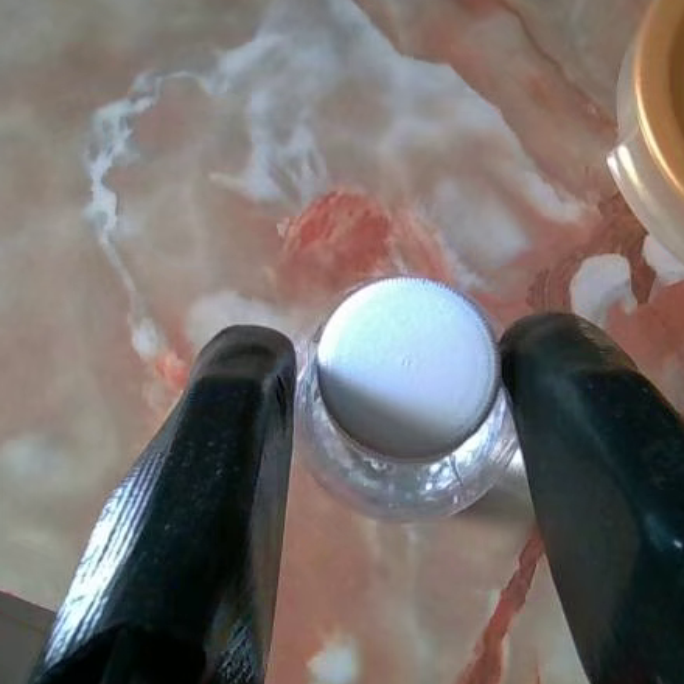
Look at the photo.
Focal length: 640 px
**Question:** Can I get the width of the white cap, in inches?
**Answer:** 1 inch

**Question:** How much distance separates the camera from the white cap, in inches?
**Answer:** 4 inches

